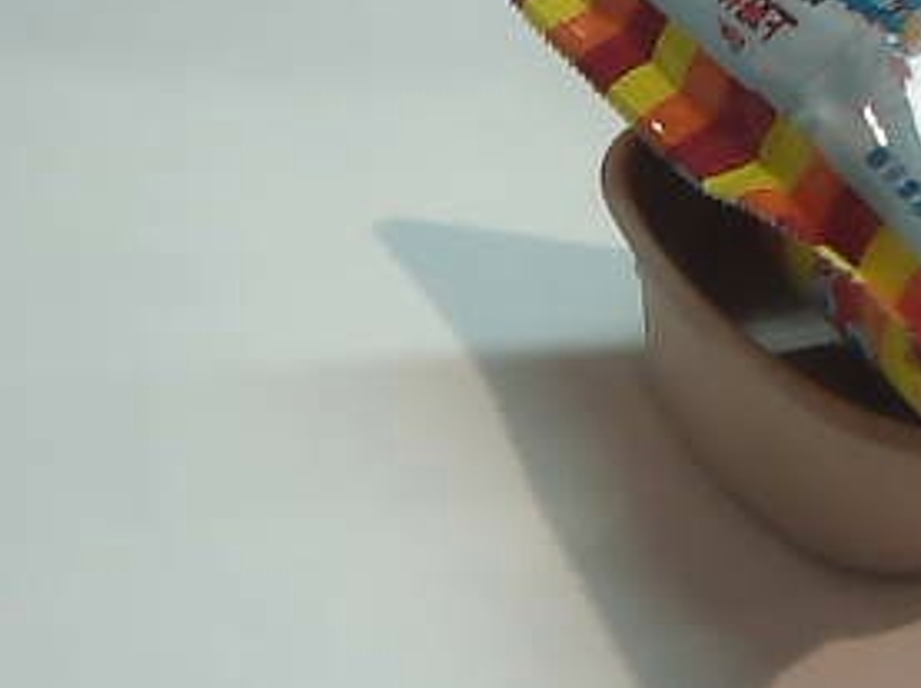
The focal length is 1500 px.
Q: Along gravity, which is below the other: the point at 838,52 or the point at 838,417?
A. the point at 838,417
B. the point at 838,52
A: A. the point at 838,417
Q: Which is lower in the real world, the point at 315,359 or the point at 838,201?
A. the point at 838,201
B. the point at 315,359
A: B. the point at 315,359
